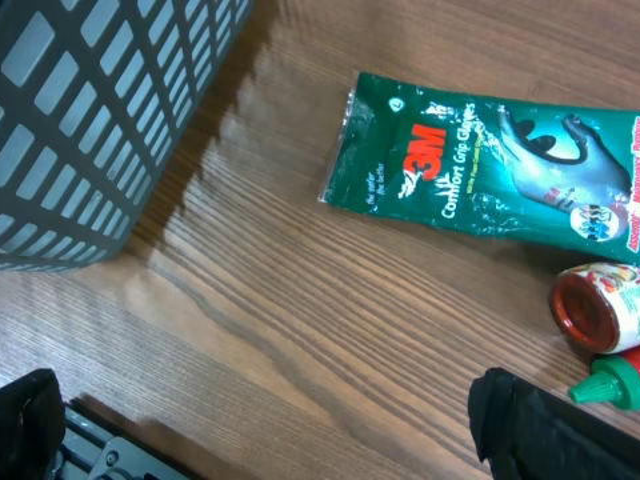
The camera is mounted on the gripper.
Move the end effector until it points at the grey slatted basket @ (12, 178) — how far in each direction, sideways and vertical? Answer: Left 110 millimeters / up 16 millimeters
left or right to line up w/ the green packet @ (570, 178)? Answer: Right
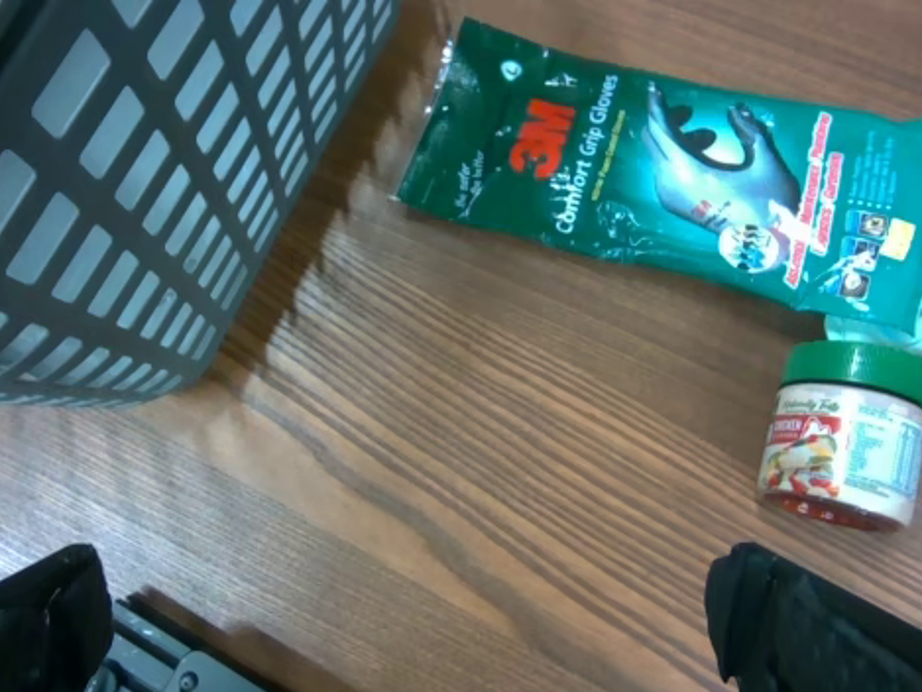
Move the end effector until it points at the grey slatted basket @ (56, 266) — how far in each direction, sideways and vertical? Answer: Left 107 millimeters / up 13 millimeters
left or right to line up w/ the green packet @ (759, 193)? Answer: Right
